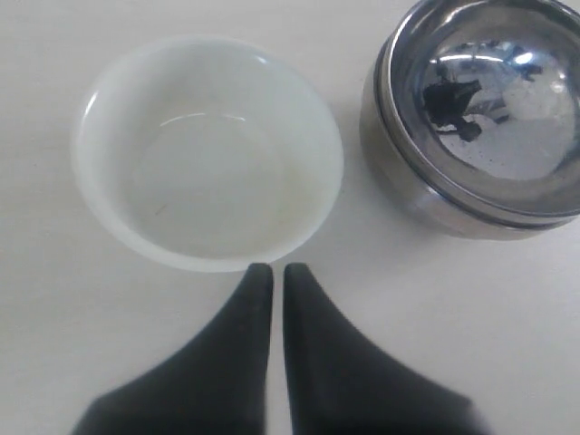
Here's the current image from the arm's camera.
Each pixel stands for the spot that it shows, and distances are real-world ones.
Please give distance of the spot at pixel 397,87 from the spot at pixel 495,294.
I'd say 14.0 cm.
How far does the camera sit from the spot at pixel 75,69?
I'd say 28.0 cm.
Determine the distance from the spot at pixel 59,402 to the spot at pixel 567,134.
Just about 29.0 cm.
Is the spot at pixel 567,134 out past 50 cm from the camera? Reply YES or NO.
NO
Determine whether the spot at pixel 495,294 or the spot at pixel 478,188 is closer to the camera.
the spot at pixel 478,188
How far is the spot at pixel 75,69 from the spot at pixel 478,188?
Around 24.5 cm.
